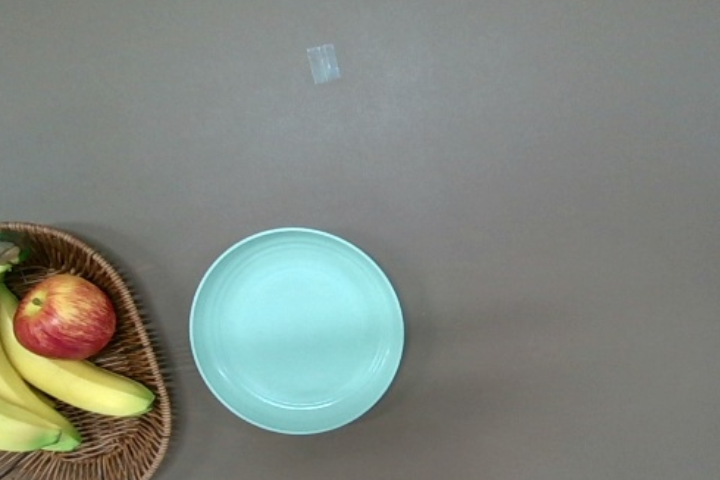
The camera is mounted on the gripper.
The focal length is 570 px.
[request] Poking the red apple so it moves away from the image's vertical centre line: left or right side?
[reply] Right
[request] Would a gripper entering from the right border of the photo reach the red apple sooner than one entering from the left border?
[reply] No
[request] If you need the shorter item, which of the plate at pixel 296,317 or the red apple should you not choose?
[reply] The plate
